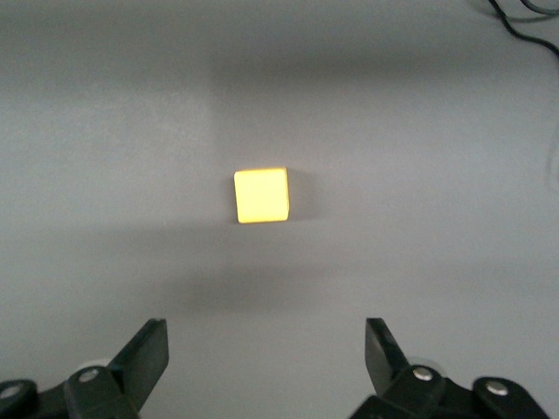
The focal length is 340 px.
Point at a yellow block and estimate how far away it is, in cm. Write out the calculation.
Location: (260, 188)
Opposite edges: (260, 168), (264, 221)
Apparent size = √((264 - 260)² + (221 - 168)²) = 53 px
Physical size ≈ 5.1 cm
Depth = focal length × physical size / apparent size = 340 × 5.1 / 53 = 32.7 cm
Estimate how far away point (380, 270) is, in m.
0.39
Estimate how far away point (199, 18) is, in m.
0.35
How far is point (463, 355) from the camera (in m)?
0.40
